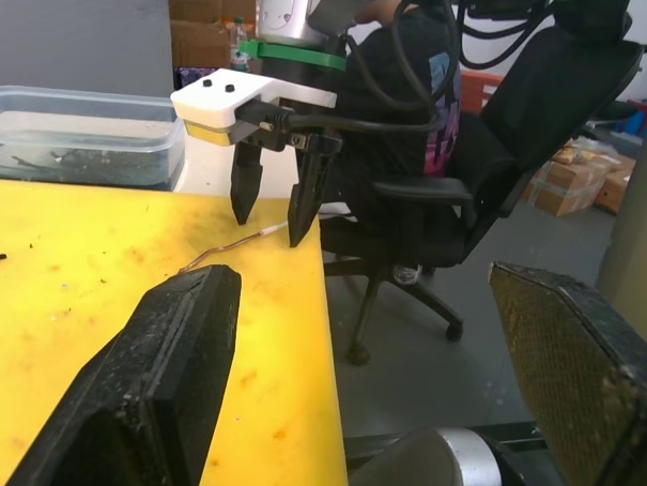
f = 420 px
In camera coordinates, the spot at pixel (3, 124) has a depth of 18.4 in.
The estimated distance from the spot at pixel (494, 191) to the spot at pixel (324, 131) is 29.6 in.
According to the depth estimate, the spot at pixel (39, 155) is 14.7 in from the camera.
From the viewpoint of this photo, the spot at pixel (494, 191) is 36.7 in away.
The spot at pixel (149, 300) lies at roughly 2.8 in from the camera.
